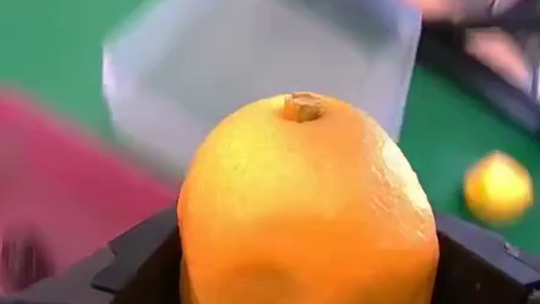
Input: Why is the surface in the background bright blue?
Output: It isn't blue; it's green.
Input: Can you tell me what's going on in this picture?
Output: An orange fruit is held up close between dark gripper fingers, with a blurry green surface, a pale container, something pinkish-red and a small yellow object behind it.
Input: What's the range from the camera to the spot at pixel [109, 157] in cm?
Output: 19.2 cm or so.
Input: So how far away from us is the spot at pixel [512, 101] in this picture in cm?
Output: Roughly 47.8 cm.
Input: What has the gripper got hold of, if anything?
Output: An orange fruit
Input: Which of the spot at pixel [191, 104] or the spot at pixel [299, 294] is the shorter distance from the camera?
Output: The spot at pixel [299, 294] is nearer.
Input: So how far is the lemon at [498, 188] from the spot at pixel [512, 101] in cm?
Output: It comes to 18.7 cm.
